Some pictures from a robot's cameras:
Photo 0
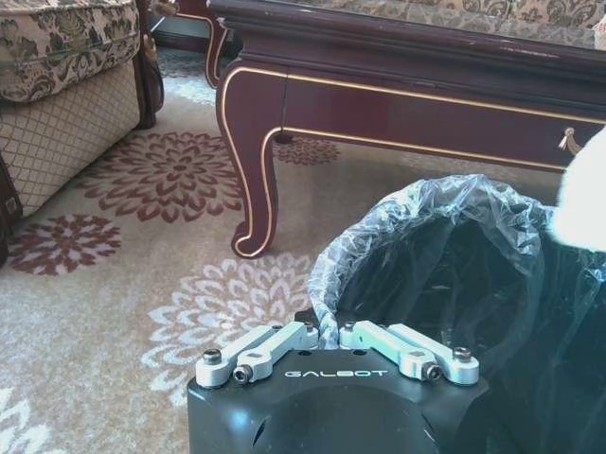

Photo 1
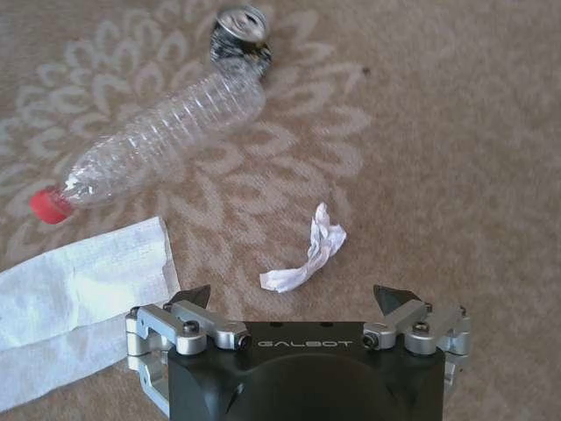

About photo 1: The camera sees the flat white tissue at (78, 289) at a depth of 302 mm.
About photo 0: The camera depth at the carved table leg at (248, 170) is 728 mm.
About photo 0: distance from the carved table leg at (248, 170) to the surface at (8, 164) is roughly 464 mm
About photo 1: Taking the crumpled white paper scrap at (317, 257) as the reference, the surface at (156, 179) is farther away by 63 mm.
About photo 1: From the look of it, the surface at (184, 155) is 337 mm from the camera.
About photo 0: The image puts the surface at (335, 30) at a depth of 553 mm.
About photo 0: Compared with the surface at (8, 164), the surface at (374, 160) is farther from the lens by 676 mm.
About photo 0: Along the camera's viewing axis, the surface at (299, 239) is 933 mm out.
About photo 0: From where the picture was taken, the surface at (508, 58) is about 562 mm away.
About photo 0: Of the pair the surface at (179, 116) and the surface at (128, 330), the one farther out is the surface at (179, 116).
